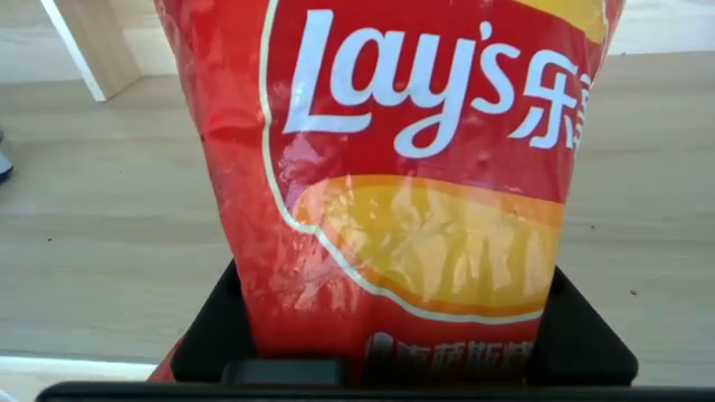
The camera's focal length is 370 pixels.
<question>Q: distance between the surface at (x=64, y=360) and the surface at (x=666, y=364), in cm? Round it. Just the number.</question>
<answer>40</answer>
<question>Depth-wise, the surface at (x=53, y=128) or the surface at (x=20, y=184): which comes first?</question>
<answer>surface at (x=20, y=184)</answer>
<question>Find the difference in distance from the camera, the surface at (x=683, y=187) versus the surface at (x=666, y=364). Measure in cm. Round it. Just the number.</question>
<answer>10</answer>
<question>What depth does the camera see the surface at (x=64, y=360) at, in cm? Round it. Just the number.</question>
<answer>24</answer>
